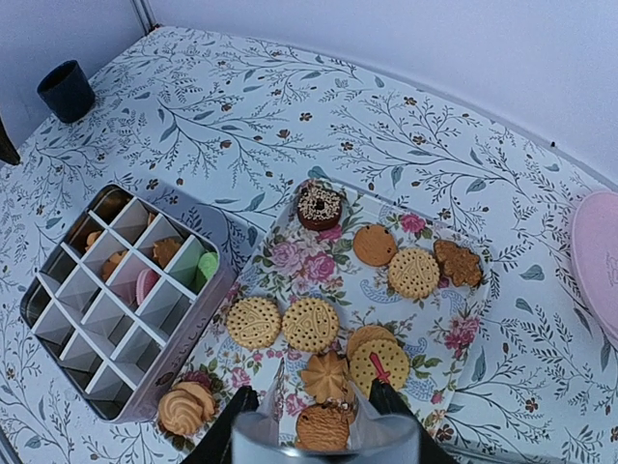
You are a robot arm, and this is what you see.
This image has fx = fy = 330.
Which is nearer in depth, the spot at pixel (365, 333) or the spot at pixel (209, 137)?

The spot at pixel (365, 333), I think.

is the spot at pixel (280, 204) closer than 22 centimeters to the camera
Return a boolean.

false

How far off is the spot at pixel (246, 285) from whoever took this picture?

29.8 centimeters, roughly.

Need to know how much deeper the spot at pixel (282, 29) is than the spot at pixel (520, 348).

It's 25.1 centimeters farther away.

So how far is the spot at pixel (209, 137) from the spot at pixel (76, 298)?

It comes to 25.4 centimeters.

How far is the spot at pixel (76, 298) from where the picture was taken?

Around 27.2 centimeters.

